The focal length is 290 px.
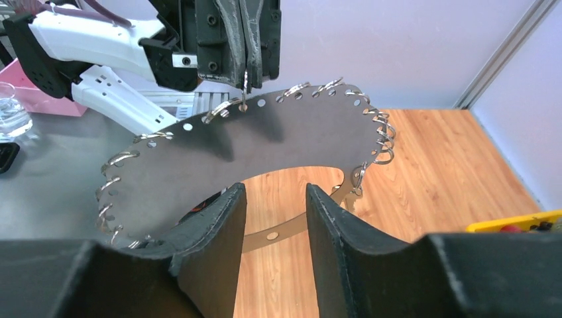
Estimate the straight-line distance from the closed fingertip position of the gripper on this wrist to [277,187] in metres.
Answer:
0.469

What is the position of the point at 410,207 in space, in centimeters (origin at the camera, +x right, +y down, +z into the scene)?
(28.8, 10.9, 61.5)

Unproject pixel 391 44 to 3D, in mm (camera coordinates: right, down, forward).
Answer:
(283, -283, 706)

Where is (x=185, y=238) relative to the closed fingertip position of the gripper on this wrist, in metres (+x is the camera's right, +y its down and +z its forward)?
(-0.020, 0.005, -0.069)

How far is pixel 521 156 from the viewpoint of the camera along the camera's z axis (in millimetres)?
707

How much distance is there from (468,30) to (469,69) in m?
0.130

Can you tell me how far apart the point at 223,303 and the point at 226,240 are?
19mm

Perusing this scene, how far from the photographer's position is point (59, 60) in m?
0.397

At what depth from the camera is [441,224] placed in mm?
595

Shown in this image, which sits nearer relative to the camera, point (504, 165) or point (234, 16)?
point (234, 16)

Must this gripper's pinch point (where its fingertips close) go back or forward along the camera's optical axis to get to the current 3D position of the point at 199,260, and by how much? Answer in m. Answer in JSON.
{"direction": "back", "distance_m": 0.085}

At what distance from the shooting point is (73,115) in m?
0.678

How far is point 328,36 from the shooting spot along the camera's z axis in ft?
2.212

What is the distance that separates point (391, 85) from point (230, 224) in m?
0.814

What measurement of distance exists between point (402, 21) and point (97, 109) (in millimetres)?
666

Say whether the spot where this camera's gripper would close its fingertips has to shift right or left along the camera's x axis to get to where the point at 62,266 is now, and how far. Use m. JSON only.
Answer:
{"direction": "left", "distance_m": 0.019}

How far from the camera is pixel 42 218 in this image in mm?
523

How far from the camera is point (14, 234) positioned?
0.501 metres

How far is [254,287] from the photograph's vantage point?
48.7 centimetres

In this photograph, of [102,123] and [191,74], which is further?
[102,123]

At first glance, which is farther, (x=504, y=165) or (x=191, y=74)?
(x=504, y=165)

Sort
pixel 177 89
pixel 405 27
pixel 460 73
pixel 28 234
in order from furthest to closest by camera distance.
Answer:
pixel 460 73
pixel 405 27
pixel 28 234
pixel 177 89

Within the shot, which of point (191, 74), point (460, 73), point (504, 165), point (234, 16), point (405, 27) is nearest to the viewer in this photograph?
point (234, 16)

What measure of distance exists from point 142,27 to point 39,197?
0.441 m

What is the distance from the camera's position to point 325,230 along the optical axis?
88 mm

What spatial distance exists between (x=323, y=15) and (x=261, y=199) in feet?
1.417

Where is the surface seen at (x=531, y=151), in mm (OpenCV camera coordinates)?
(616, -14, 685)
